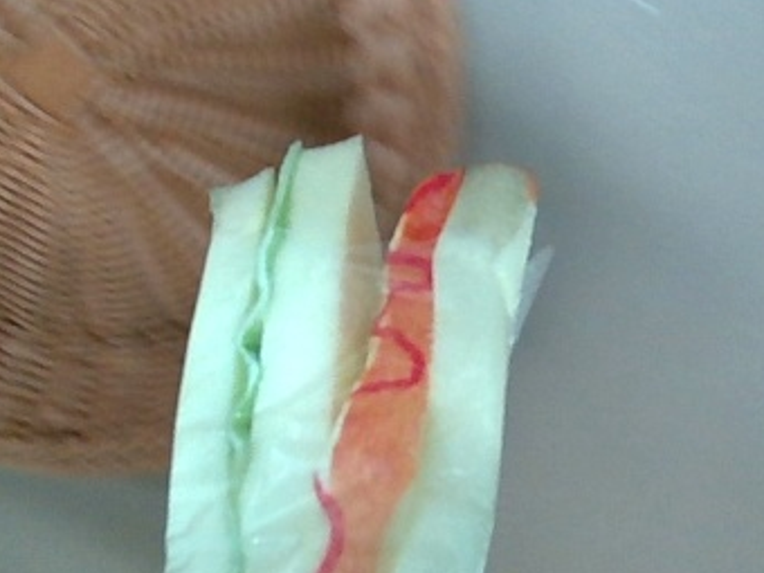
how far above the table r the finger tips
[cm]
19.8

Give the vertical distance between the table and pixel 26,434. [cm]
4.9

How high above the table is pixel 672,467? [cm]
0.0

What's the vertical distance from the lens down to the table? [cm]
33.2

